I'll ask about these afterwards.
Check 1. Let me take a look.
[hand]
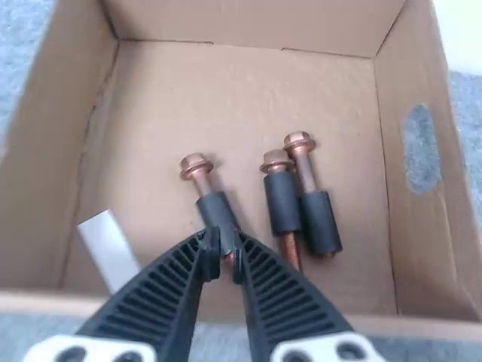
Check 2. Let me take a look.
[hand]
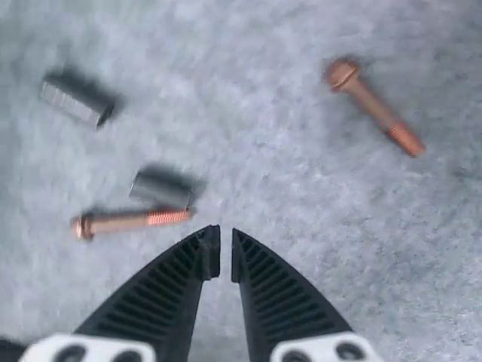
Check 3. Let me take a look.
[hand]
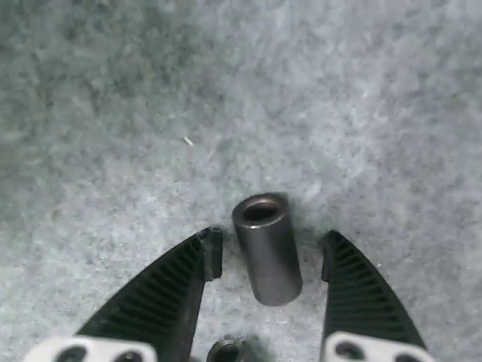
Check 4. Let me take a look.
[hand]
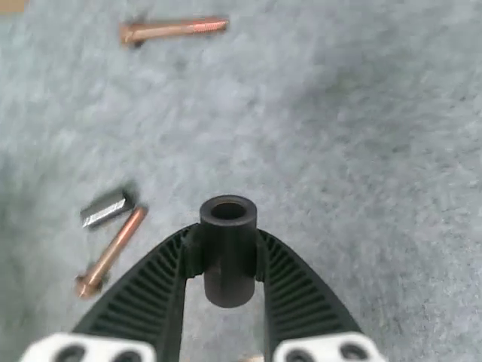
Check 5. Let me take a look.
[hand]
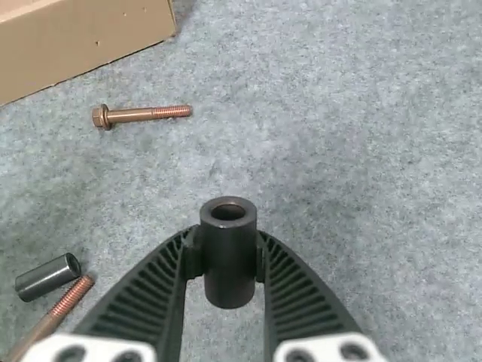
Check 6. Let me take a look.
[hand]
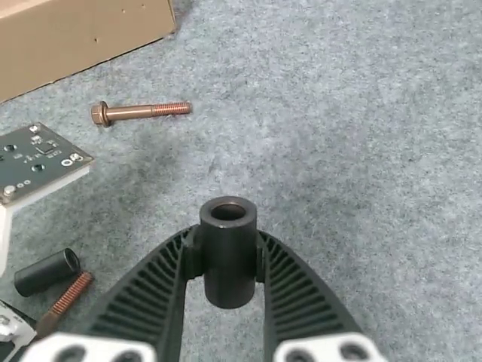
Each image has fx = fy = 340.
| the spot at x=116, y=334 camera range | 79 mm |
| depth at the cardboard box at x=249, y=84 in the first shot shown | 233 mm |
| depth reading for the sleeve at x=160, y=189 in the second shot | 201 mm |
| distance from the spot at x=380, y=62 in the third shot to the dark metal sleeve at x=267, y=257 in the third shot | 64 mm |
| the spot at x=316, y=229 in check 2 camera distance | 229 mm |
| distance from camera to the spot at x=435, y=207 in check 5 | 242 mm |
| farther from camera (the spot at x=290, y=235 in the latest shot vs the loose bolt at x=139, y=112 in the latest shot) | the loose bolt at x=139, y=112 in the latest shot |
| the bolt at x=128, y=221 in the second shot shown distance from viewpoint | 216 mm |
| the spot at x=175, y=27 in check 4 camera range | 240 mm |
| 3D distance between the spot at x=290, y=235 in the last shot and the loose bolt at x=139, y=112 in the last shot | 153 mm |
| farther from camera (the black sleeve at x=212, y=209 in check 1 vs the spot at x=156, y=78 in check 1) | the spot at x=156, y=78 in check 1 |
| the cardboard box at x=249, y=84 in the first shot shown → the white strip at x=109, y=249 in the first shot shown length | 137 mm |
